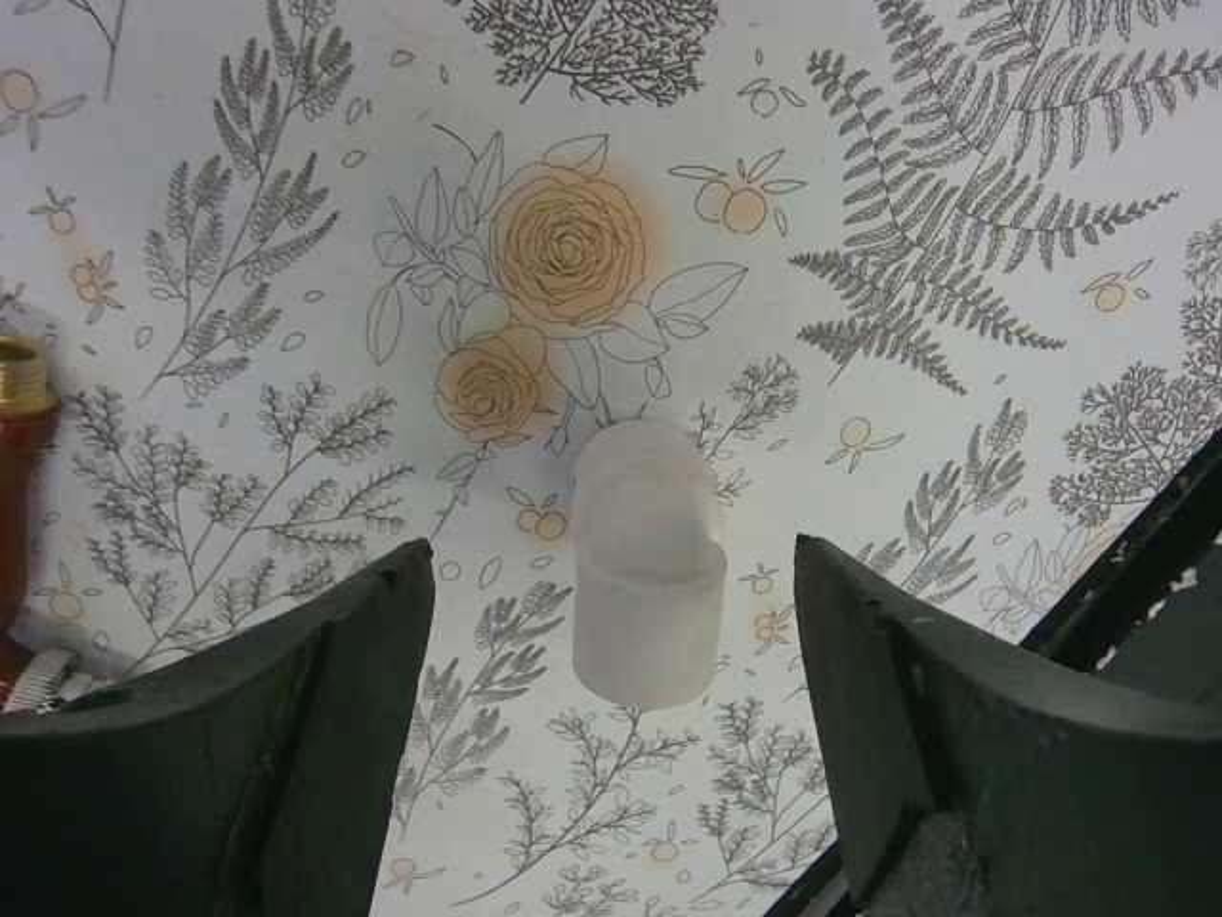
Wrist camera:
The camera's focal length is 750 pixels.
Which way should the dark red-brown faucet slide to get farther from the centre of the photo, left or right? left
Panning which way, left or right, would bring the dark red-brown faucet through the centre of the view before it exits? left
